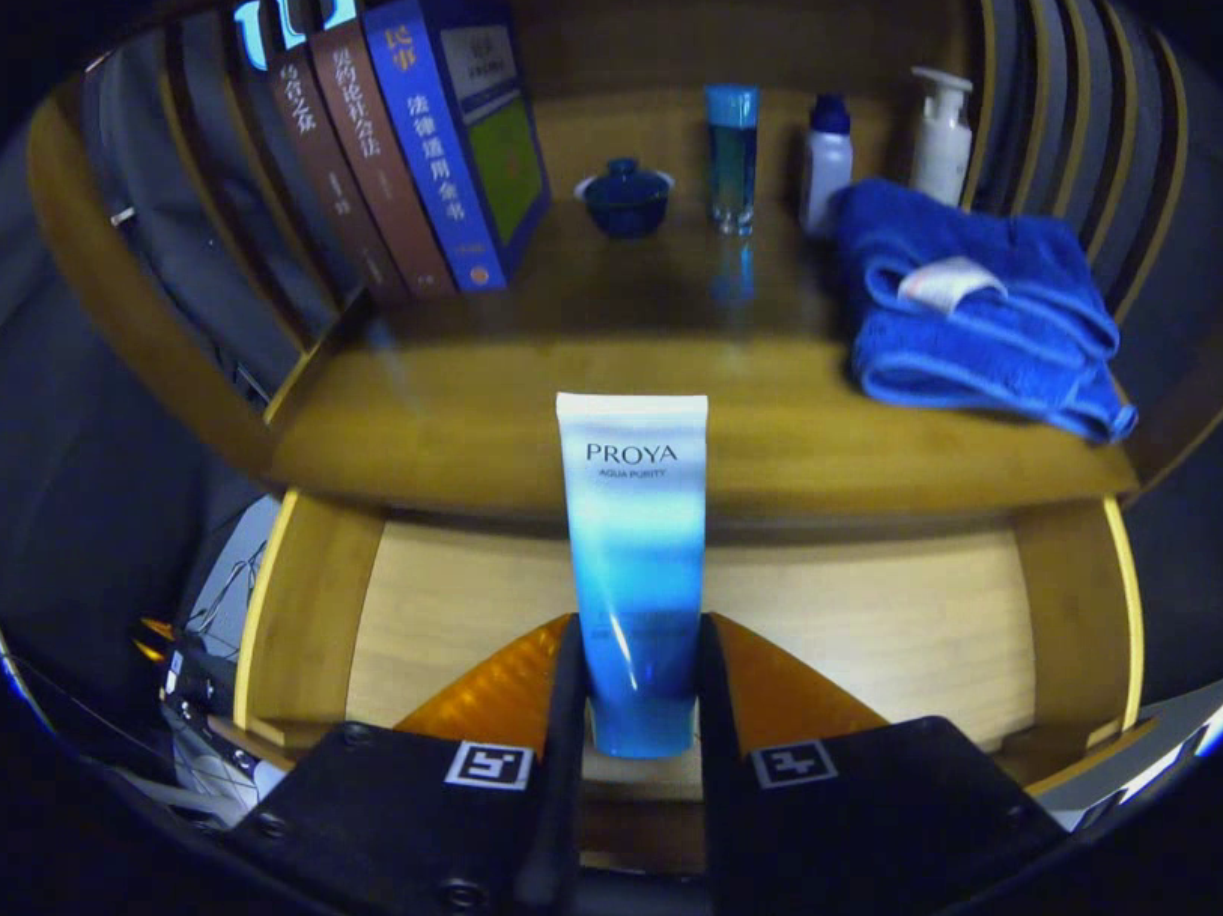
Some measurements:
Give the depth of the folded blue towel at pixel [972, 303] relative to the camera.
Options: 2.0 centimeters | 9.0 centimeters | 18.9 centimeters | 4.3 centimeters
18.9 centimeters
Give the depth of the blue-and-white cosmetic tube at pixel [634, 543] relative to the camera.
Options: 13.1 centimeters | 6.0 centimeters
13.1 centimeters
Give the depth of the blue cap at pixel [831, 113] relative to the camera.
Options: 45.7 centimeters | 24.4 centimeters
24.4 centimeters
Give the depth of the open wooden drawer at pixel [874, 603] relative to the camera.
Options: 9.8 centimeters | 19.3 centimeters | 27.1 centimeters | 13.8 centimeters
27.1 centimeters
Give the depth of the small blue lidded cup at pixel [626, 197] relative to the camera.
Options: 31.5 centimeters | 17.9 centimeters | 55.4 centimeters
31.5 centimeters
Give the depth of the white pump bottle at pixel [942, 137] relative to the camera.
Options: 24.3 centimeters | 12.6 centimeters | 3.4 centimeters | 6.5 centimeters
24.3 centimeters
